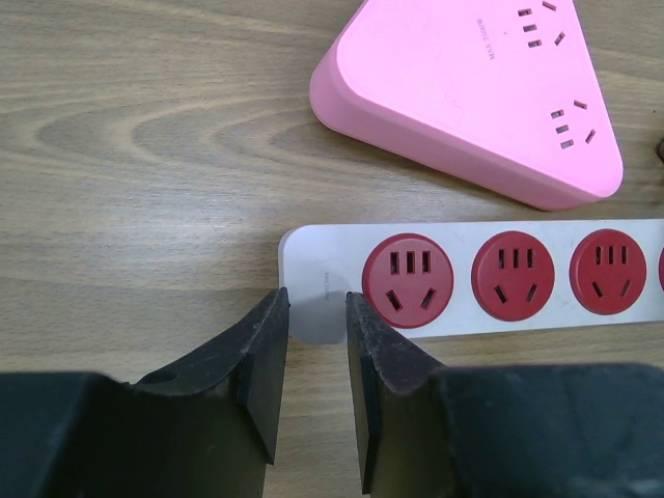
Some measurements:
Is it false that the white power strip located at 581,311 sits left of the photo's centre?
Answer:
yes
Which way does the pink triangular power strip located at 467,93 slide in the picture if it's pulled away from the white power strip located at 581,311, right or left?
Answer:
left
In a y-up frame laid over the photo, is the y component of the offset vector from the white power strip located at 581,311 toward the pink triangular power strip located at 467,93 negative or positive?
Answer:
positive
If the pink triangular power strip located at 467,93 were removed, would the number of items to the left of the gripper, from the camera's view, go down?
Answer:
no
